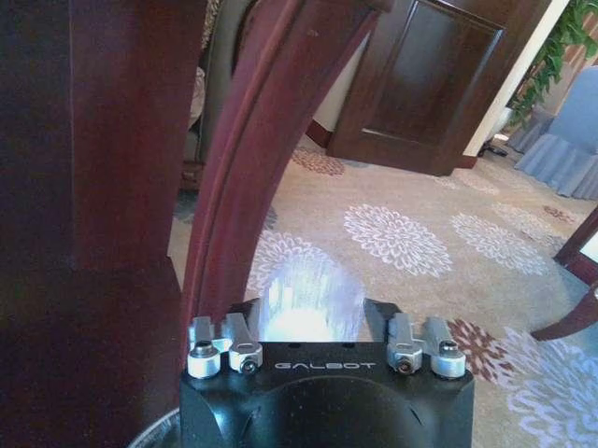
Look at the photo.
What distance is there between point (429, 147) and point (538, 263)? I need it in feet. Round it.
Approximately 3 ft.
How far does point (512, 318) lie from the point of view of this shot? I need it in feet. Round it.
Approximately 4 ft.
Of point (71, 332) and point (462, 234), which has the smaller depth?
Point (71, 332).
